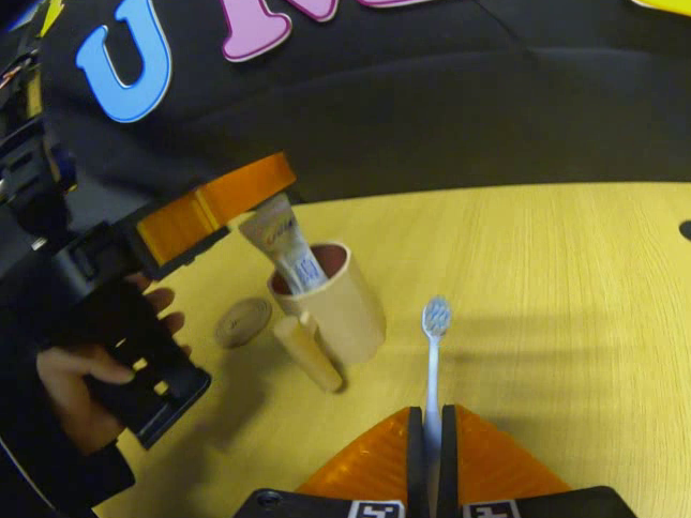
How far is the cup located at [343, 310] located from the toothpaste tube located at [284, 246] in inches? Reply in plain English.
Close to 3.0 in.
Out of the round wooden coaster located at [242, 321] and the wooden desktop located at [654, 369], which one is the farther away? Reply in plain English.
My answer is the round wooden coaster.
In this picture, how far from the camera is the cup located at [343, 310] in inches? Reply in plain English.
Maybe 10.6 in.
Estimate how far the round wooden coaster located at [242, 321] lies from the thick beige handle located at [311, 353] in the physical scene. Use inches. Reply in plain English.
Approximately 8.4 in.
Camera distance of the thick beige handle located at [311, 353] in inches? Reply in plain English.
9.5 in, roughly.
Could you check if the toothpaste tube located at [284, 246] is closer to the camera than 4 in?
no
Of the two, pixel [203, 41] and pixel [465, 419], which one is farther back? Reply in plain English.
It's pixel [203, 41].
